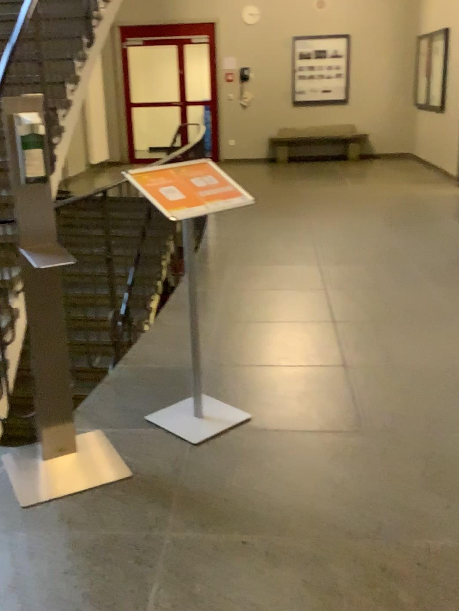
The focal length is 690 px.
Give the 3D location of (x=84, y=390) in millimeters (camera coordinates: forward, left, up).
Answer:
(3095, 647, -380)

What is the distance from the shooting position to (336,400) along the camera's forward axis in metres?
3.10

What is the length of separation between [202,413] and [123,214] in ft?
3.98

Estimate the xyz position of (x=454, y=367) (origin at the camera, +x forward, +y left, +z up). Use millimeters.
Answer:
(3401, -1096, -302)

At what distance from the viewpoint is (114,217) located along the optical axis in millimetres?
3527

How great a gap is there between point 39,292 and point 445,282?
3096 mm

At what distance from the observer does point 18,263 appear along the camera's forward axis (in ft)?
8.43

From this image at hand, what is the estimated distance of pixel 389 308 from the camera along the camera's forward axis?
13.9 ft

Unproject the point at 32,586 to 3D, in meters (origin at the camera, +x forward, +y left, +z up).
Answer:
(1.99, 0.56, -0.79)

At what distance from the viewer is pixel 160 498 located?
2392 mm

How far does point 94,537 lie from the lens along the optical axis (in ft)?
7.18

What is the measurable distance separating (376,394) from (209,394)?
756mm

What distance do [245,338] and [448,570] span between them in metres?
1.98

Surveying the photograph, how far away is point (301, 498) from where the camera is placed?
238 cm

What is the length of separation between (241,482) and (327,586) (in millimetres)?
590

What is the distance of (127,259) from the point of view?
3.69m

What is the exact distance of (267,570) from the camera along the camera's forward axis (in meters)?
2.03

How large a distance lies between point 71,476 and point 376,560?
1100 mm
